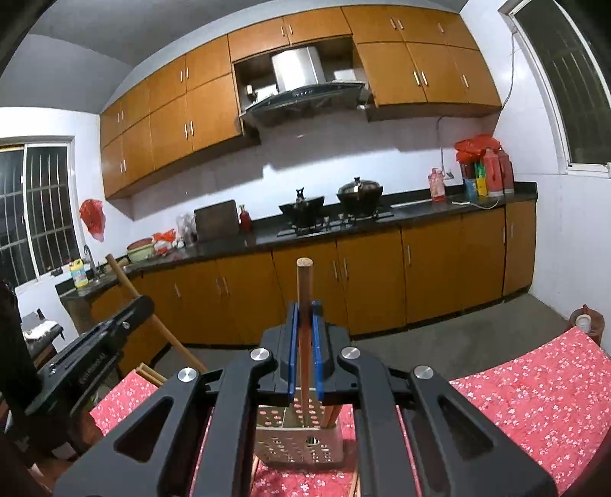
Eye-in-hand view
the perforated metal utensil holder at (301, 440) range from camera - 0.2 metres
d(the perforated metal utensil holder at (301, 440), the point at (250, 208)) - 1.8 metres
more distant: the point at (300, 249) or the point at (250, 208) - The point at (250, 208)
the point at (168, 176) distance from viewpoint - 1.9 metres
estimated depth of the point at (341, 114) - 1.6 metres
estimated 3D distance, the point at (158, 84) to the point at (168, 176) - 0.9 metres
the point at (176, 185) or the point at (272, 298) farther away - The point at (176, 185)
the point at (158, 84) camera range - 1.4 metres
